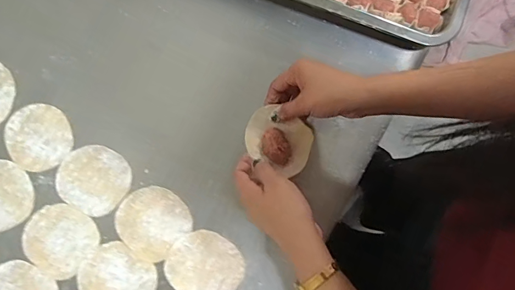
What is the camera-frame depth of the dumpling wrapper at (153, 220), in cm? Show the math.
Edge pixels: (178, 197), (128, 250)
Real span parallel to the image plane ~ 8.5 cm
Span in pixels = sqrt((178 - 128)**2 + (250 - 197)**2) = 73 px
Focal length ~ 410 px
Distance = focal length * real span / span in pixels = 410 * 8.5 / 73 = 47.7 cm
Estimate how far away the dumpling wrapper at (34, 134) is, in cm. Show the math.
Edge pixels: (3, 137), (73, 137)
Real span parallel to the image plane ~ 8.6 cm
Span in pixels = 73 - 3 = 70 px
Distance = focal length * real span / span in pixels = 410 * 8.6 / 70 = 50.4 cm
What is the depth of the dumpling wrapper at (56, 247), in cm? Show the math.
Edge pixels: (80, 211), (37, 267)
Real span parallel to the image plane ~ 8.3 cm
Span in pixels = sqrt((80 - 37)**2 + (267 - 211)**2) = 71 px
Distance = focal length * real span / span in pixels = 410 * 8.3 / 71 = 47.9 cm
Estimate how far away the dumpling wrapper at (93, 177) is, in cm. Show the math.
Edge pixels: (62, 162), (123, 197)
Real span parallel to the image plane ~ 8.5 cm
Span in pixels = sqrt((123 - 62)**2 + (197 - 162)**2) = 70 px
Distance = focal length * real span / span in pixels = 410 * 8.5 / 70 = 49.8 cm
